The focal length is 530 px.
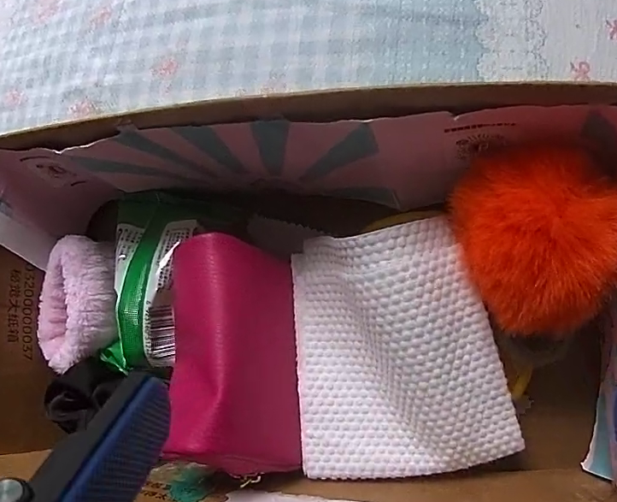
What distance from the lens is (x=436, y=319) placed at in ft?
0.639

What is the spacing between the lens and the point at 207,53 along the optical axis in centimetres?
32.0

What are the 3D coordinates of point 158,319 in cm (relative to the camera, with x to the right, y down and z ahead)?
(-7.3, 3.3, 24.7)

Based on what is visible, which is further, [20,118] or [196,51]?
[20,118]

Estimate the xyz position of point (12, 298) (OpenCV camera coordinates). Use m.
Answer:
(-0.168, 0.027, 0.262)

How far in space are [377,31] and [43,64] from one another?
0.285 metres

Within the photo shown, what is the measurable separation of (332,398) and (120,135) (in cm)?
14.7

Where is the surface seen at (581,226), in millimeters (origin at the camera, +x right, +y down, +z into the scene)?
(91, -8, 160)

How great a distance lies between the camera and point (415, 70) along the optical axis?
0.270 meters

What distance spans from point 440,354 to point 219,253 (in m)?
0.100

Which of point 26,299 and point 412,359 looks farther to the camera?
point 26,299

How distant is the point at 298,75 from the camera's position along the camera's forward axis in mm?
294

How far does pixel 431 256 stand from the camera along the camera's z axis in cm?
19.7

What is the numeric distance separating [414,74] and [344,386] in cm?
16.6

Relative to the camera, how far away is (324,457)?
217 millimetres

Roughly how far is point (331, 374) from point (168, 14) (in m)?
0.270

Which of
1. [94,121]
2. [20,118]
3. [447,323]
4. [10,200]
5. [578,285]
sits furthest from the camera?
[20,118]

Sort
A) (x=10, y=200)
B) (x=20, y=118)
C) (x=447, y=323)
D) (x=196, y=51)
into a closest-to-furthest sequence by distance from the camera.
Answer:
(x=447, y=323) → (x=10, y=200) → (x=196, y=51) → (x=20, y=118)

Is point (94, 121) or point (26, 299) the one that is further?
point (26, 299)

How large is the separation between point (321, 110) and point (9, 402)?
23.0 centimetres

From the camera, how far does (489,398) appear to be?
7.69 inches

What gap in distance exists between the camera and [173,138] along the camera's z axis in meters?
0.216

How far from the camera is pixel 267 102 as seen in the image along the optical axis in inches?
7.25
